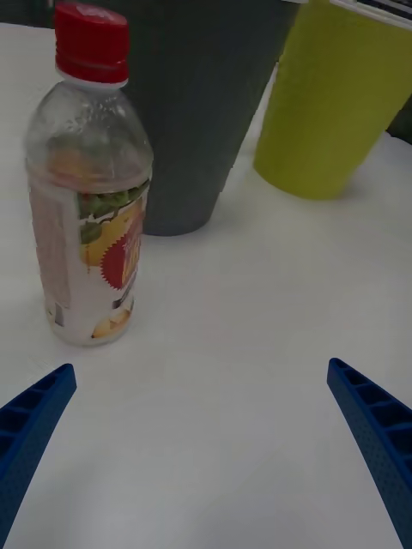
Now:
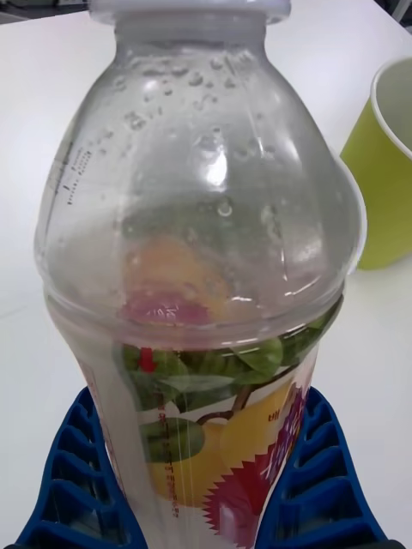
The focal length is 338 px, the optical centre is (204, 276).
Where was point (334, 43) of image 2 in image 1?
hidden
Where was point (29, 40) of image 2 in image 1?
out of view
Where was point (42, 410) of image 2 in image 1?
out of view
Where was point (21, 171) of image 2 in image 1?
out of view
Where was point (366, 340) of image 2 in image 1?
[326, 245]
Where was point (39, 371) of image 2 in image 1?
out of view
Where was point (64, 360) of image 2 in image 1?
out of view
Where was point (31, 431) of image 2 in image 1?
out of view
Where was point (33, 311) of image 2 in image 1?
out of view
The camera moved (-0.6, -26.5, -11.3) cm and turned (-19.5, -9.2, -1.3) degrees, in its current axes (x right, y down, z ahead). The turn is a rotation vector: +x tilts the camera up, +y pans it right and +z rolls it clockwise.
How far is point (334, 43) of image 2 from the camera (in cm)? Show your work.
Match in image 1: hidden, so can't triangulate
Depth by eye ≈ 74.8 cm
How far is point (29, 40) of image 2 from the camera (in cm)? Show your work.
Match in image 1: out of view, so can't triangulate
Depth by eye ≈ 64.5 cm
